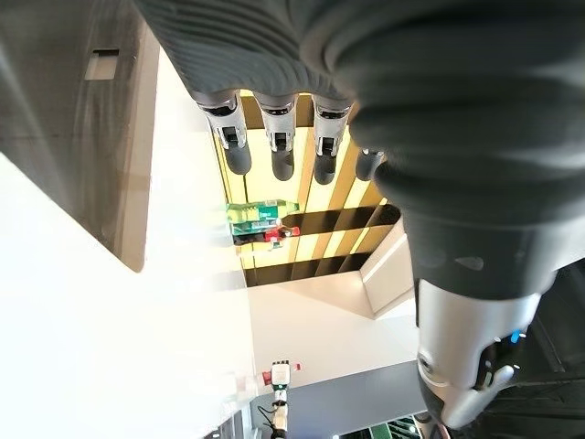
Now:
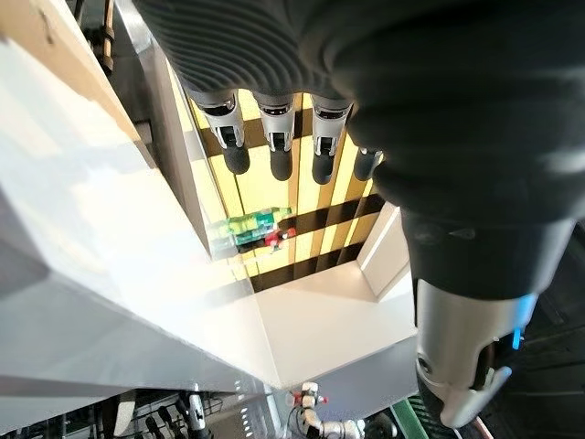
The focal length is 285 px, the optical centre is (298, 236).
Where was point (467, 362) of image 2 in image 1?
on the gripper
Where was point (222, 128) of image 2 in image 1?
on the gripper
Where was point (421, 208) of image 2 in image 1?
on the gripper
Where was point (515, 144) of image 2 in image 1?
on the gripper
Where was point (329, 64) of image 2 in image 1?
on the gripper
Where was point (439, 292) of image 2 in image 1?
on the gripper
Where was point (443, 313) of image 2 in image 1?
on the gripper
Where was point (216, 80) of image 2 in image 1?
on the gripper
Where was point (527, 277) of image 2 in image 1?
on the gripper
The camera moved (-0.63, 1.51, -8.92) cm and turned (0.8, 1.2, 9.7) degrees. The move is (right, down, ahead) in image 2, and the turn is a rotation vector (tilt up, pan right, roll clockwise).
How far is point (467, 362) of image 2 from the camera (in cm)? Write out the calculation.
Same point in image 1: it moves with the camera, so can't triangulate
Estimated depth ≈ 9.7 cm
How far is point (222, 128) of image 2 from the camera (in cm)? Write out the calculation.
Same point in image 1: it moves with the camera, so can't triangulate
Estimated depth ≈ 14.5 cm
